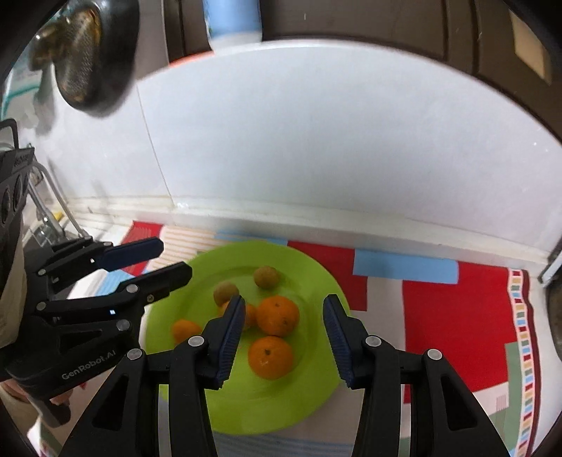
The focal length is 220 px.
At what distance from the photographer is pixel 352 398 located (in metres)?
0.156

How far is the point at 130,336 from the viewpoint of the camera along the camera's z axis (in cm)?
7.3

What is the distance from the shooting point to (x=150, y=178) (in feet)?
0.914

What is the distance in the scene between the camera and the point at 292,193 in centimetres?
25.1

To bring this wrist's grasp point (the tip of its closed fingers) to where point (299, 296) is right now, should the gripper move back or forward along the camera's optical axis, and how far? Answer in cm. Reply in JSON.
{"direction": "forward", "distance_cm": 10.0}

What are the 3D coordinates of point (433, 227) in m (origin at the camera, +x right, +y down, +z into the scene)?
(0.192, -0.018, 0.230)

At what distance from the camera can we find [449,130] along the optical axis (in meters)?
0.145

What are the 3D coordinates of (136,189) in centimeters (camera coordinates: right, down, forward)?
(-25.6, -9.0, 30.2)

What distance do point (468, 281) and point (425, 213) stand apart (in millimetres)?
122

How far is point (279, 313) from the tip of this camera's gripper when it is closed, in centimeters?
6.4

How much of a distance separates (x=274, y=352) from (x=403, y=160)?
218mm

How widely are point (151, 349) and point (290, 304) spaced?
157 millimetres

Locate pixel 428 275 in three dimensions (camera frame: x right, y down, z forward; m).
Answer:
(0.187, 0.044, 0.234)

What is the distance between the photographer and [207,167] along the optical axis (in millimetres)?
248

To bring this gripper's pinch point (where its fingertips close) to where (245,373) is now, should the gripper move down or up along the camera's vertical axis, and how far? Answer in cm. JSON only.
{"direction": "down", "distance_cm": 8.9}

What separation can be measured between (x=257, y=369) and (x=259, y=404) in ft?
0.116

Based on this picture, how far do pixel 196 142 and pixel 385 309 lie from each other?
0.964 ft

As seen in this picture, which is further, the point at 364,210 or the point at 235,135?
the point at 364,210

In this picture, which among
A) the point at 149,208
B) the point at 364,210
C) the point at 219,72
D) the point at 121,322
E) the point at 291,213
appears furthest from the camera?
the point at 149,208

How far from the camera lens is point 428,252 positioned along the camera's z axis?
0.787 feet

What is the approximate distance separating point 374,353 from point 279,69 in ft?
0.707

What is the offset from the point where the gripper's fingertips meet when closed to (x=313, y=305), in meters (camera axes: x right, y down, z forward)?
(0.029, 0.029, 0.088)

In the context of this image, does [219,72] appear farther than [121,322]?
Yes

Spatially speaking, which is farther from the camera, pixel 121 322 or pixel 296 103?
pixel 296 103

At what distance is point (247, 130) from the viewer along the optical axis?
0.667ft

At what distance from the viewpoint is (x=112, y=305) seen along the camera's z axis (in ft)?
0.251

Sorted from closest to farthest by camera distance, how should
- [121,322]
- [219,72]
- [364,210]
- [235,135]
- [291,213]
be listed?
1. [121,322]
2. [219,72]
3. [235,135]
4. [364,210]
5. [291,213]
